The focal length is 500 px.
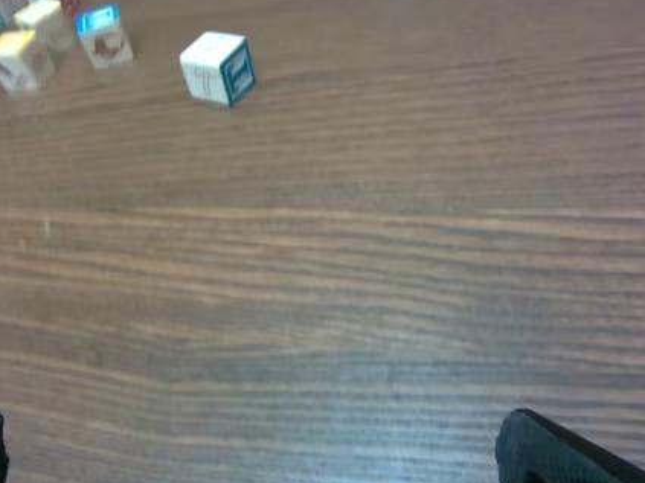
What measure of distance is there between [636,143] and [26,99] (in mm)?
372

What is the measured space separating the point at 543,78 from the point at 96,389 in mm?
271

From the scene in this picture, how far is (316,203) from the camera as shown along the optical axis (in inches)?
9.39

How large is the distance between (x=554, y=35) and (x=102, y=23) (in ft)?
0.948

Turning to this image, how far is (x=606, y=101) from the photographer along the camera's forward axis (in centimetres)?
26.4

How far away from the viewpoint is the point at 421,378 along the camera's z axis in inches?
7.03

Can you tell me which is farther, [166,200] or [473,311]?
[166,200]

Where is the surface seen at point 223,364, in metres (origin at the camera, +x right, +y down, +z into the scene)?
(-0.039, 0.048, 0.188)

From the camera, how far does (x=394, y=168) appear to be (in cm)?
24.8

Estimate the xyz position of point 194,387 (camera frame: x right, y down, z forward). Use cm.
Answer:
(-4.9, 5.6, 18.3)

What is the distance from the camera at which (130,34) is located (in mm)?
380

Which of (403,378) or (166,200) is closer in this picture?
(403,378)

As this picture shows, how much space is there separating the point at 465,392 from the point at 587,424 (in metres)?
0.036

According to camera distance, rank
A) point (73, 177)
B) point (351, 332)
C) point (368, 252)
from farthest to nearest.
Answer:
point (73, 177) > point (368, 252) > point (351, 332)

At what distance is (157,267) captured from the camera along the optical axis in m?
0.223

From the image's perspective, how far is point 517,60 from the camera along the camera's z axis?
0.295 meters

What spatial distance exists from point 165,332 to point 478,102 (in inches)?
7.82

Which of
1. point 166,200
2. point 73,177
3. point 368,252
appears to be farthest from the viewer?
point 73,177

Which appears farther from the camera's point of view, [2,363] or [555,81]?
[555,81]

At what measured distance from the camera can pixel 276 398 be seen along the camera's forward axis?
0.584ft

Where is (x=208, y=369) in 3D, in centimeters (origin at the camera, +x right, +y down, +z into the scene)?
(-4.5, 5.0, 18.7)

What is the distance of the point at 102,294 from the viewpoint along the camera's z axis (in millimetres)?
215

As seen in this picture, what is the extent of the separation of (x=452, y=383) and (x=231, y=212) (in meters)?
0.127
